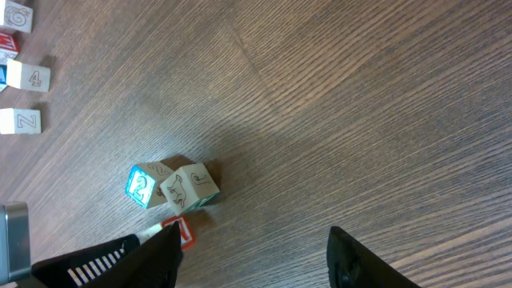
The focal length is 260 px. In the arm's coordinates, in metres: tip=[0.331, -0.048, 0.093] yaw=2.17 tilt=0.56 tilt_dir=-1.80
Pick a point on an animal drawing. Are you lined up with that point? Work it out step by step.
Animal drawing: pixel (177, 189)
Going straight down, the gripper lands at: (309, 188)
Error right in the image ~ -0.098 m
Error up in the image ~ -0.005 m
Image right, in the arm's axes = (cos(yaw), sin(yaw)) = (cos(2.17), sin(2.17)) = (-0.564, 0.826)
Image up, in the arm's axes = (-sin(yaw), cos(yaw)) = (-0.826, -0.564)
Move = error right * image right + error up * image up = -0.098 * (-0.564, 0.826) + (-0.005) * (-0.826, -0.564) = (0.059, -0.078) m
Goal = tip + move = (0.331, -0.048) + (0.059, -0.078) = (0.390, -0.126) m
Length of the move = sqrt(0.059**2 + (-0.078)**2) = 0.098 m
Lined up (within 0.02 m)? 0.098 >= 0.02, so no
